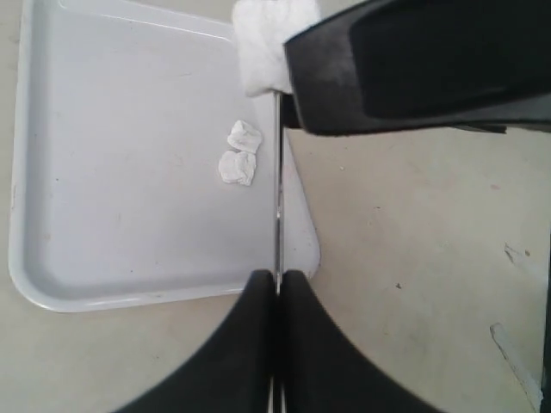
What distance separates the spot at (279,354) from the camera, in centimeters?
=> approximately 10.3 cm
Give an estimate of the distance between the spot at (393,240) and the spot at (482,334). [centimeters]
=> approximately 10.5 cm
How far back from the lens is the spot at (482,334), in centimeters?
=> approximately 35.7 cm
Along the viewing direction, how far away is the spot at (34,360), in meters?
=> approximately 0.212 m
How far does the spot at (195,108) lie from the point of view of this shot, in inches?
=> approximately 13.5 in
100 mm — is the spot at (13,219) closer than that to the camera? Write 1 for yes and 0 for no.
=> 0
